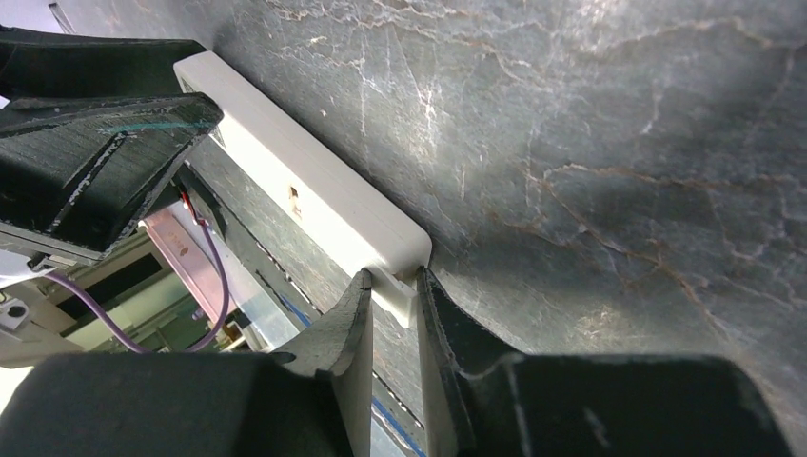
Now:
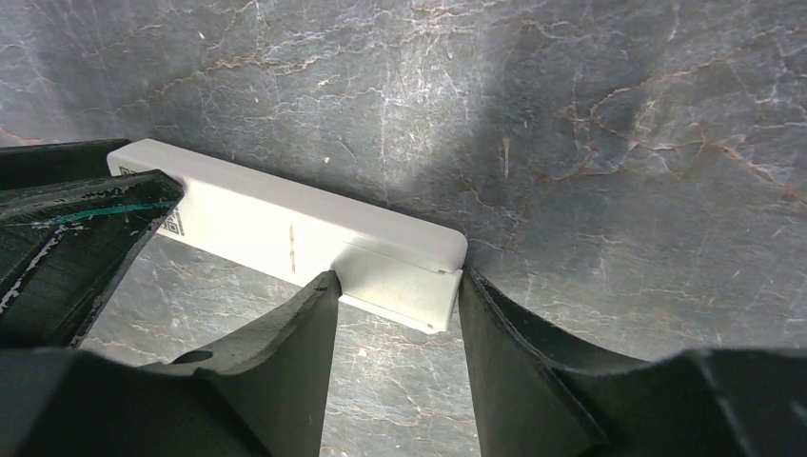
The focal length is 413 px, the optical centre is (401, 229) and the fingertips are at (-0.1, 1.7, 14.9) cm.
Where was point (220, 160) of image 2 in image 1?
[251, 84]
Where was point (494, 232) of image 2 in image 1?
[451, 241]
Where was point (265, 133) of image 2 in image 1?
[280, 69]
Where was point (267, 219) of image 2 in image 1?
[275, 169]
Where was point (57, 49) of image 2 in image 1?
out of view
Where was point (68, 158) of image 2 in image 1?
[144, 54]
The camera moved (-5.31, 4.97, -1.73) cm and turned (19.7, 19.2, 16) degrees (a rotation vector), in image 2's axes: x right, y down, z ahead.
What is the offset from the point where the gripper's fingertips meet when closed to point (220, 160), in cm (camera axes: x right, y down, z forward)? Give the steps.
Same point in image 1: (251, 84)
Lens distortion: small
Corrected for the turn = (251, 84) rotated by (-19.7, -19.2, -16) degrees = (56, 292)
Shift in x = 56 - 220 = -164 px
Pixels from centre = 56 - 401 = -345 px
Depth = (focal length * move right - pixels from centre * move ahead) / shift = (413 * (-5.31) - (-345) * (-1.73)) / (-164) = (-2193.03 - 596.85) / (-164) = -2789.88 / (-164) = 17.0 cm
Right of the camera = (x - centre x) * depth / focal length = (220 - 401) * 17.0 / 413 = -7.5 cm
Down from the camera = (y - centre y) * depth / focal length = (160 - 229) * 17.0 / 413 = -2.8 cm
From the fingertips = (right, down, depth) - fingertips = (-7.5, -2.8, 17.0) - (-0.1, 1.7, 14.9) = (-7.4, -4.5, 2.1) cm
Between the fingers? no
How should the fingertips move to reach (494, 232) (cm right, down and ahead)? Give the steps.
Same point in image 1: (451, 241)
Lens distortion: small
Corrected for the turn = (451, 241) rotated by (-19.7, -19.2, -16) degrees = (333, 396)
Shift in y = 396 - 232 = 164 px
Pixels from centre = 396 - 229 = 167 px
Depth = (focal length * move down - pixels from centre * move ahead) / shift = (413 * 4.97 - 167 * (-1.73)) / 164 = (2052.61 - (-288.91)) / 164 = 2341.52 / 164 = 14.3 cm
Right of the camera = (x - centre x) * depth / focal length = (494 - 401) * 14.3 / 413 = 3.2 cm
Down from the camera = (y - centre y) * depth / focal length = (232 - 229) * 14.3 / 413 = 0.1 cm
From the fingertips = (right, down, depth) - fingertips = (3.2, 0.1, 14.3) - (-0.1, 1.7, 14.9) = (3.3, -1.6, -0.6) cm
Between the fingers? maybe
